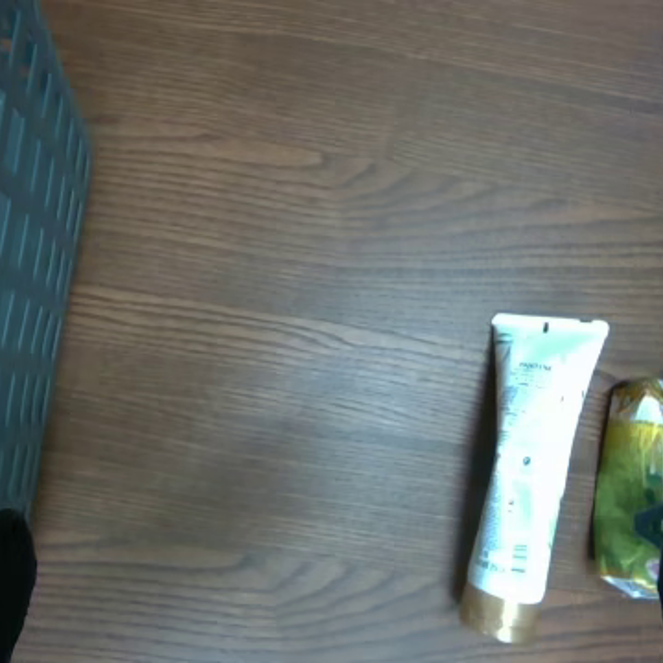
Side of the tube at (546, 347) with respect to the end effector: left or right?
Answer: Right.
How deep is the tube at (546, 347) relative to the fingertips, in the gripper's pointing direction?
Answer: 28.5 cm.
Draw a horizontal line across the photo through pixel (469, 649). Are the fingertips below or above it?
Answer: Above.
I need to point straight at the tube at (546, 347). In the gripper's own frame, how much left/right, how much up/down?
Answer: Right by 13.9 cm, down by 11.2 cm.
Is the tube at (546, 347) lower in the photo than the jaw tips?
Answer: No.
